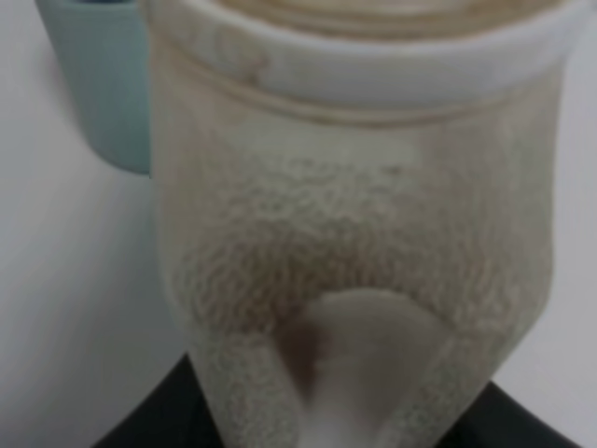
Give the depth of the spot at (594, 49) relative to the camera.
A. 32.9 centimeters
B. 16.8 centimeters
A

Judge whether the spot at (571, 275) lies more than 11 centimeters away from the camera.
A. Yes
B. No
A

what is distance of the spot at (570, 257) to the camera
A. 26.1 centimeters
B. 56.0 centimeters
A

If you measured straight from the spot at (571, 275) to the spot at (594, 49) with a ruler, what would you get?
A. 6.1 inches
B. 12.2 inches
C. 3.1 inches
A

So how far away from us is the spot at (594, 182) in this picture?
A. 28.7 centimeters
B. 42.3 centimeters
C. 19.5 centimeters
A

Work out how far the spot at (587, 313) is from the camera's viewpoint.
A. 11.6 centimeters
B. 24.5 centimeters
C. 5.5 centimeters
B

